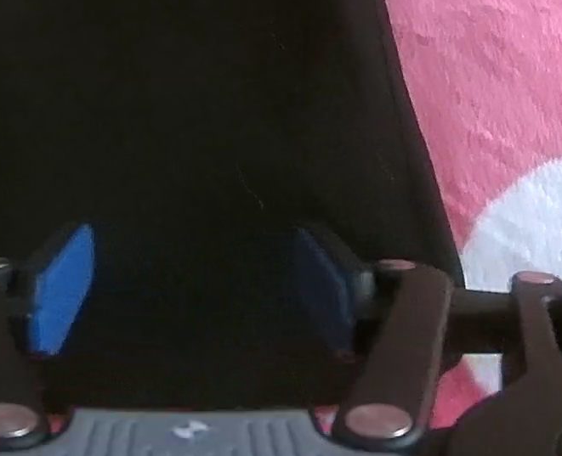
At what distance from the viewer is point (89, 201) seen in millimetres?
235

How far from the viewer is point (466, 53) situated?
240mm

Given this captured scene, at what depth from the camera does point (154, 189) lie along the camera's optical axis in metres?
0.231

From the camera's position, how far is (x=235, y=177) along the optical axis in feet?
0.744

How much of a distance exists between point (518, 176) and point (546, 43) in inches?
2.57

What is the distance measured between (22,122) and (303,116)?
0.124 m

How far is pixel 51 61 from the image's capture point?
0.899 ft

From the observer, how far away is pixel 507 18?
24.6cm

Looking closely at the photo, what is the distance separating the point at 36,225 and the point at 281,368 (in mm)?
110

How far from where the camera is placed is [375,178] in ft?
0.708

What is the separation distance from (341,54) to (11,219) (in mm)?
146

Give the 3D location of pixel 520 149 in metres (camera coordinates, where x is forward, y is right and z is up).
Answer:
(0.215, 0.086, 0.025)

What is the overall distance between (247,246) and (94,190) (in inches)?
2.61

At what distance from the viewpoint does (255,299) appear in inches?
8.15

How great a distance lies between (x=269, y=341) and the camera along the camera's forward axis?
200 millimetres

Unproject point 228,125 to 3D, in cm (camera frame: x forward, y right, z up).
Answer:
(23.8, -2.0, 3.9)

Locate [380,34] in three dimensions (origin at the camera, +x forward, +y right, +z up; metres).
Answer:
(0.245, 0.041, 0.076)
